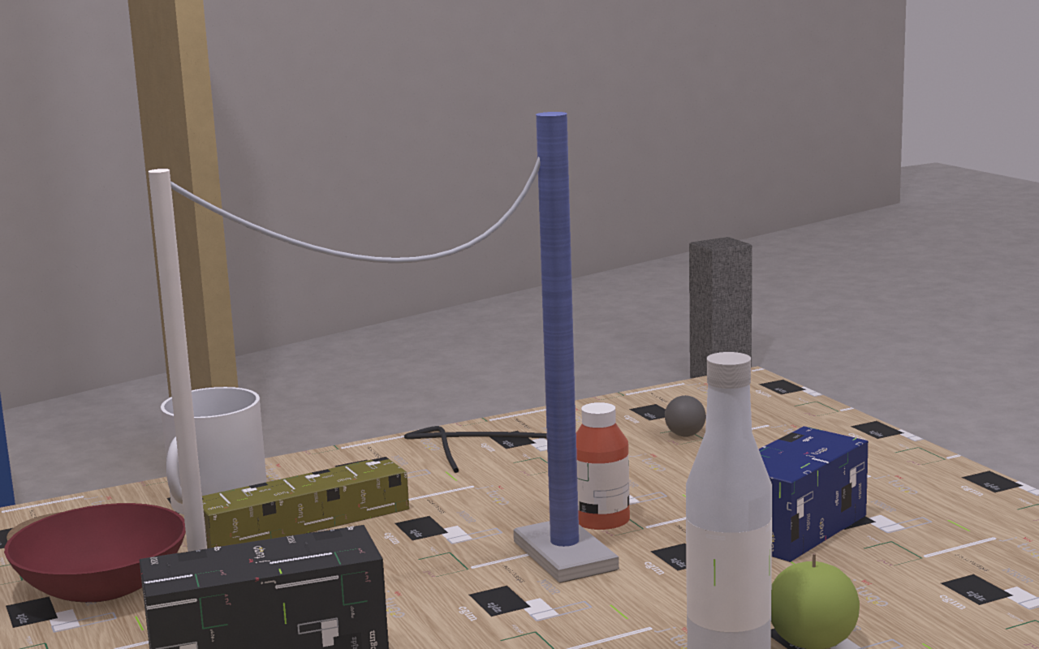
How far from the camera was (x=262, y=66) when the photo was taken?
432.4cm

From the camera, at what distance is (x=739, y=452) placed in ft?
3.370

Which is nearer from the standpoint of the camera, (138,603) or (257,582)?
(257,582)

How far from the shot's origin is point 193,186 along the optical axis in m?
3.130

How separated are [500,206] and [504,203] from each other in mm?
19

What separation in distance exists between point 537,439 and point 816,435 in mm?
336

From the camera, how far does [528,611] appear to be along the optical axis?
3.878 ft

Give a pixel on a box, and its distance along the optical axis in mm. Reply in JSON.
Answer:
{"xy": [814, 487], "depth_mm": 1261}

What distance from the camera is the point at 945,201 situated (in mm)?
6298

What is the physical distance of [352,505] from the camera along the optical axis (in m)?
1.363

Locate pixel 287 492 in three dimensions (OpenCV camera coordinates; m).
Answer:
(-0.207, 0.150, 1.343)

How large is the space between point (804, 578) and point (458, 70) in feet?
12.546

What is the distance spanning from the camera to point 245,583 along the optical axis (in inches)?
40.61

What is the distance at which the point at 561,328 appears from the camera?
1212mm

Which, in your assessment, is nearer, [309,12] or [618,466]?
[618,466]

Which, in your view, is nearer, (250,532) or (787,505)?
(787,505)

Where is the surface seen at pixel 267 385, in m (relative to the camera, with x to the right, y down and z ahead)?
(-0.698, 0.170, 4.156)

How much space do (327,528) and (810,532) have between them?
42.8 cm
